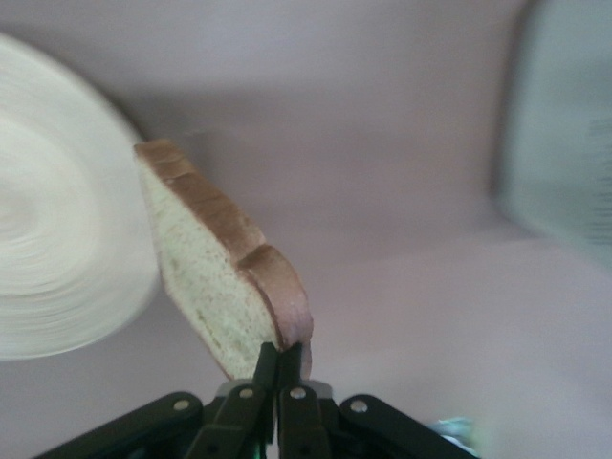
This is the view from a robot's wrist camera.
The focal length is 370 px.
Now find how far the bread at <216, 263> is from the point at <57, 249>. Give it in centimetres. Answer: Around 27.4 centimeters.
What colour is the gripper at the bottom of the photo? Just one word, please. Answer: Black
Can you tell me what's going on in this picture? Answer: A black gripper is holding a slice of bread above a pale surface, with a round white object on the left and part of a pale, rounded-corner object on the right.
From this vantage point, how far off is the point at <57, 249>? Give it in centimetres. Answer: Somewhere near 35.1 centimeters.
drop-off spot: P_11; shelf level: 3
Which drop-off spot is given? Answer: The drop-off spot is P_11.
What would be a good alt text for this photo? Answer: A black robotic gripper holding a slice of bread.
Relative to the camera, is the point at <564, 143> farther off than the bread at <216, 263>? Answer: yes
